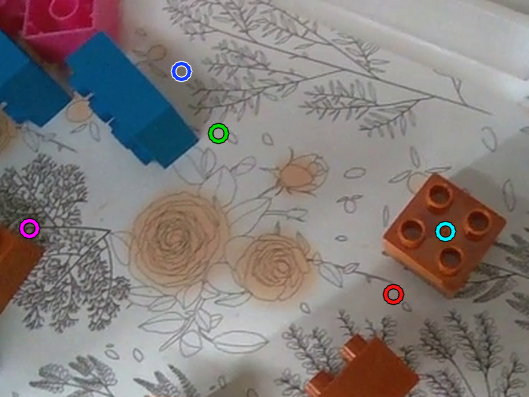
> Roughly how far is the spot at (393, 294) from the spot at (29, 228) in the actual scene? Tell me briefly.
6.0 inches
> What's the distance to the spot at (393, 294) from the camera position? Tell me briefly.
Roughly 8.1 inches.
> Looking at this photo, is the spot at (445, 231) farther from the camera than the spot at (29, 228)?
Nope
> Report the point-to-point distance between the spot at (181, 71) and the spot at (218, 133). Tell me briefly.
It's about 1.4 inches.
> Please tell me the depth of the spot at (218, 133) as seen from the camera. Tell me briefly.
That's 9.6 inches.
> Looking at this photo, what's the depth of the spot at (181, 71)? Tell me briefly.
It's roughly 10.2 inches from the lens.
